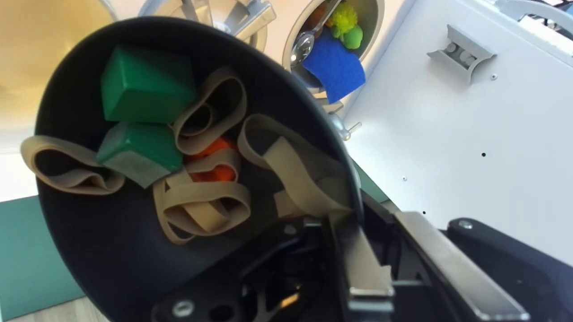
depth reading for the sink @ column 368, row 19 (mm) = 456
front-most of the shiny spoon @ column 303, row 47, pixel column 55, row 283 = shiny spoon @ column 303, row 47
pixel column 459, row 34 range from camera (mm) = 419
nearer the camera, pixel column 551, row 62 or pixel column 475, row 118 = pixel column 551, row 62
pixel column 200, row 247 depth (from camera) (mm) = 210
depth to pixel column 277, row 44 (mm) = 378
